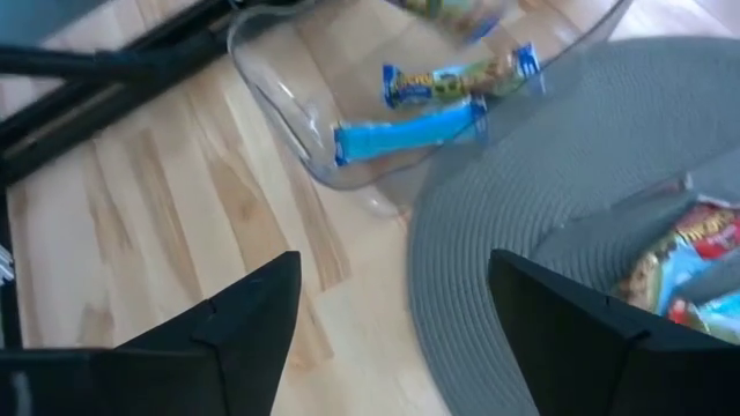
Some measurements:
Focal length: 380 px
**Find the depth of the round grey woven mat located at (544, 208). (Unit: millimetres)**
286

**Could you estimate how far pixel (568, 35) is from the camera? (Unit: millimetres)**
326

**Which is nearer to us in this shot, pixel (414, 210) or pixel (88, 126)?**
pixel (414, 210)

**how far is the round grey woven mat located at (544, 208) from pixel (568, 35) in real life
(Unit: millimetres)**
161

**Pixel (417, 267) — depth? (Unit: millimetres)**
295

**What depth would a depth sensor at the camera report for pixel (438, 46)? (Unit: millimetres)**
352

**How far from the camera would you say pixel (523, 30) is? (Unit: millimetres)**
337

